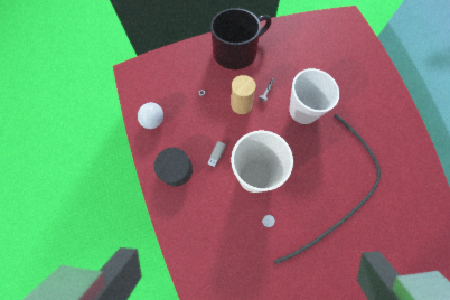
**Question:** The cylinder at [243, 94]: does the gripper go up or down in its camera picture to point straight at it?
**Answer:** up

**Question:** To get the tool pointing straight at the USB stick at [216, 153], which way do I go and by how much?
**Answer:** left: 54 mm, up: 4 mm

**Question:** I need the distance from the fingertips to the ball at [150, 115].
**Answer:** 354 mm

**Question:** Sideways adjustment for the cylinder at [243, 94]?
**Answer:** left: 11 mm

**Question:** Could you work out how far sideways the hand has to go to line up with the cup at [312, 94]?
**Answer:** right: 103 mm

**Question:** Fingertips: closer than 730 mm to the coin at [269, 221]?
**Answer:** yes

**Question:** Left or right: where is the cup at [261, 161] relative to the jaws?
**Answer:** right

